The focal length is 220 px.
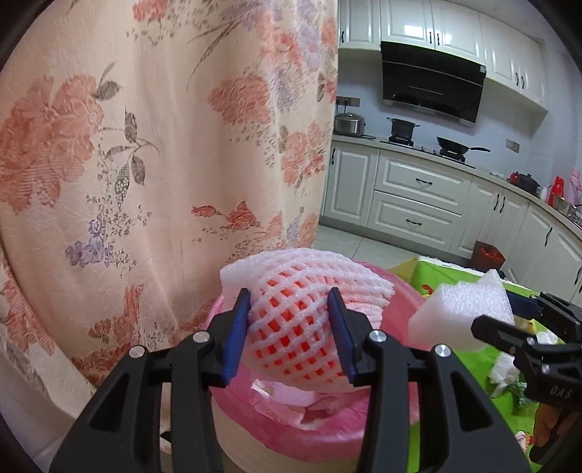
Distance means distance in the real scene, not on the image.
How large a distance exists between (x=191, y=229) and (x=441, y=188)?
65.17 inches

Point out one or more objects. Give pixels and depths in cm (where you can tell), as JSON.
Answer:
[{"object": "big floral curtain", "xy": [152, 152], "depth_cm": 18.4}, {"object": "white foam fruit net", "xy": [302, 309]}, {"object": "black range hood", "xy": [433, 80], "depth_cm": 119.9}, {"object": "wok", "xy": [454, 145], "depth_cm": 129.5}, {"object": "white kitchen cabinets", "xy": [418, 193], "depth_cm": 142.8}, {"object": "pot", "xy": [402, 127], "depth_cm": 147.1}]

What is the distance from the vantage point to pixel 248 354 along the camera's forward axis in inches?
4.23

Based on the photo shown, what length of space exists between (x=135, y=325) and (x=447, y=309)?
0.876 feet

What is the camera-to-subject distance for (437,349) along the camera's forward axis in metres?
0.064

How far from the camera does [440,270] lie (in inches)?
15.98

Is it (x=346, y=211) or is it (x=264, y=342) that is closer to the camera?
(x=264, y=342)

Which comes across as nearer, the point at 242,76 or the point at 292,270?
the point at 292,270

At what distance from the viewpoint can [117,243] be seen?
0.154 meters

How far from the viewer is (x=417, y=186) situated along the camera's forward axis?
1.419 meters

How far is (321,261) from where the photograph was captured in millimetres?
130

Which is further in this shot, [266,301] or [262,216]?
[262,216]

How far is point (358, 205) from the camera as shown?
1712 millimetres

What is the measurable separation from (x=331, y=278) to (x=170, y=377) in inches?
3.84

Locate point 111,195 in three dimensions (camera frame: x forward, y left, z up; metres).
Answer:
(0.142, 0.149, 0.037)

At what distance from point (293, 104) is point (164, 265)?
0.334 m

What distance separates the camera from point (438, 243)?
148.1 centimetres

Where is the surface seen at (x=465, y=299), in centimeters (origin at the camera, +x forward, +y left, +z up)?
(12.0, -12.6, -4.3)
